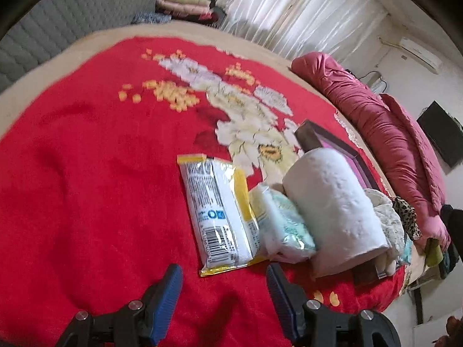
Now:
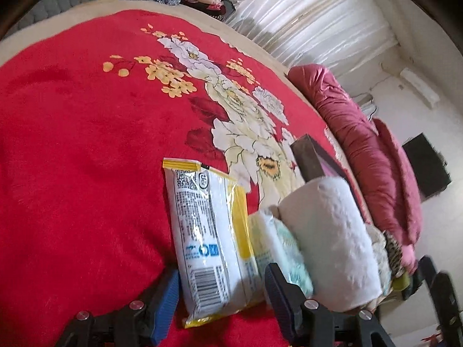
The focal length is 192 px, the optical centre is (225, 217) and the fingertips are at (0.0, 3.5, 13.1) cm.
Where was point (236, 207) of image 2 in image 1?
[237, 183]
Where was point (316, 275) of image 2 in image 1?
[315, 232]
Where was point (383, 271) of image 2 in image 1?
[392, 230]
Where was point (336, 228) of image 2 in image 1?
[327, 189]
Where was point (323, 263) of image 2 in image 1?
[320, 221]
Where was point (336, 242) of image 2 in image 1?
[328, 201]
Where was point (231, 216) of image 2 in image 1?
[234, 190]
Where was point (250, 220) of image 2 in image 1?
[252, 193]
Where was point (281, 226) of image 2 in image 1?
[278, 195]
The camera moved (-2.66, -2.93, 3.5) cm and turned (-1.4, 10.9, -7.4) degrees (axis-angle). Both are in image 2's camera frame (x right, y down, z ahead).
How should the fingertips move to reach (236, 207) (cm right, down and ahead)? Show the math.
Match in image 1: (237, 183)
Lens distortion: small
With the camera's turn undone = (237, 183) rotated by (1.4, -10.9, 7.4) degrees = (205, 177)
Disparity in x = 205 − 236 = -31 px
Pixels from centre = 205 − 225 = -20 px
Depth = (focal length × move right − pixels from centre × move ahead) / disparity = (192 × (-2.66) − (-20) × 3.5) / (-31) = (-510.72 − (-70)) / (-31) = -440.72 / (-31) = 14.2 cm
Right of the camera = (x − centre x) × depth / focal length = (236 − 225) × 14.2 / 192 = 0.8 cm
Down from the camera = (y − centre y) × depth / focal length = (207 − 217) × 14.2 / 192 = -0.7 cm
Offset = (right, down, depth) − fingertips = (0.8, -0.7, 14.2) − (0.0, 3.5, 13.1) = (0.8, -4.2, 1.1) cm
If I closed now, would that point be between the fingertips? no
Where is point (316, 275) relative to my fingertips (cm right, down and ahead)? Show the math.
Match in image 1: (315, 232)
Lens distortion: significant, but it mostly cancels in the depth
With the camera's turn undone = (315, 232) rotated by (1.4, -10.9, 7.4) degrees = (271, 235)
Disparity in x = 271 − 316 = -45 px
Pixels from centre = 271 − 225 = 46 px
Depth = (focal length × move right − pixels from centre × move ahead) / disparity = (192 × (-2.66) − 46 × 3.5) / (-45) = (-510.72 − 161) / (-45) = -671.72 / (-45) = 14.9 cm
Right of the camera ≈ 7.9 cm
Down from the camera ≈ 5.0 cm
Offset = (right, down, depth) − fingertips = (7.9, 5.0, 14.9) − (0.0, 3.5, 13.1) = (7.9, 1.5, 1.8) cm
If I closed now, would that point be between the fingertips? no
